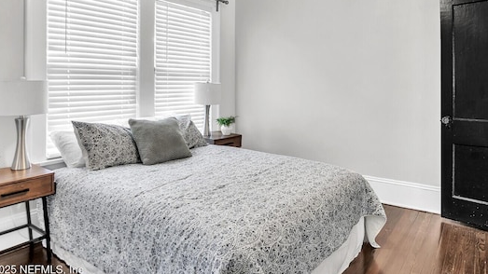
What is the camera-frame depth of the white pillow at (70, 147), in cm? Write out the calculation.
Opposite edges: (60, 131), (79, 167)
Actual size parallel to the image plane ≈ 33.7 cm
Apparent size = √((79 − 60)² + (167 − 131)²) = 41 px
Focal length ≈ 340 px
Distance from the camera = focal length × actual size / apparent size = 340 × 33.7 / 41 = 279.5 cm
